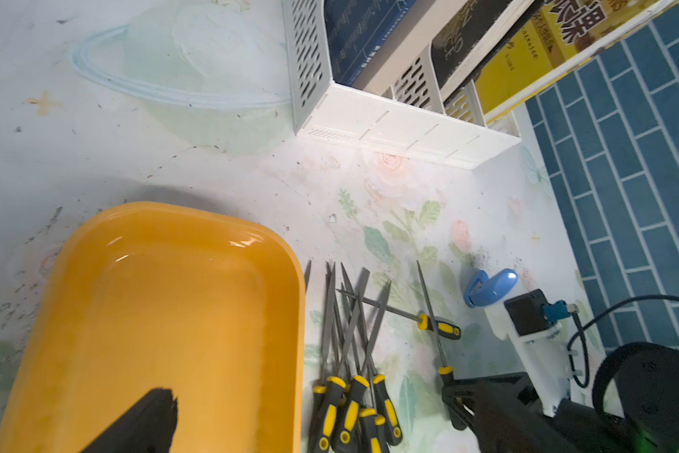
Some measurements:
Q1. How far forward along the approach axis does the held file at [424, 290] sit relative to the gripper's fingertips?
A1. About 0.26 m

Q2. Must the jaws be moved left so they line up with the held file at [424, 290]? Reply YES or NO.
A2. NO

